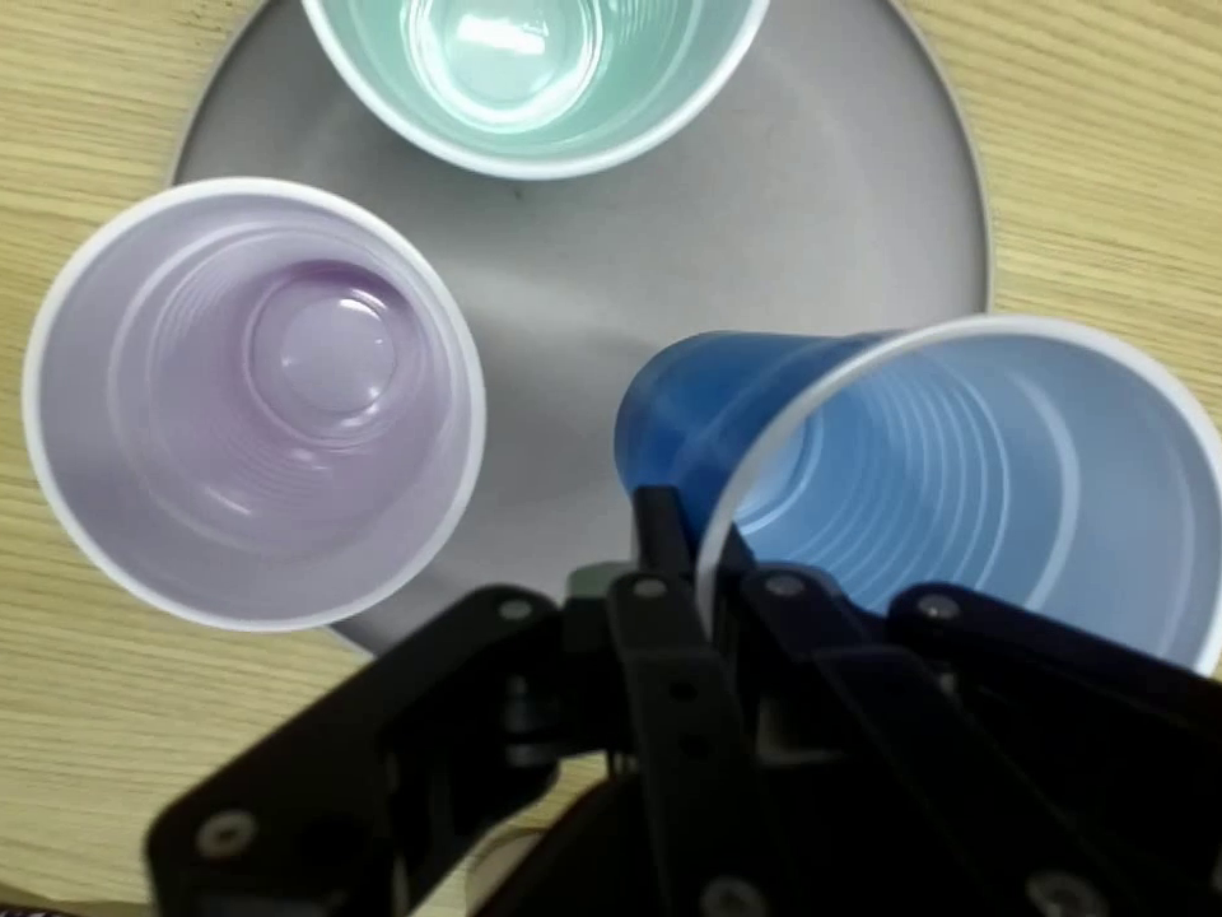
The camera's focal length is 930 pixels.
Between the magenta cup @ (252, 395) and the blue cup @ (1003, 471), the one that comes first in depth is the blue cup.
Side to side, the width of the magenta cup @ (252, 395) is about 3.6 inches.
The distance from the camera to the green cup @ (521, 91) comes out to 11.5 inches.
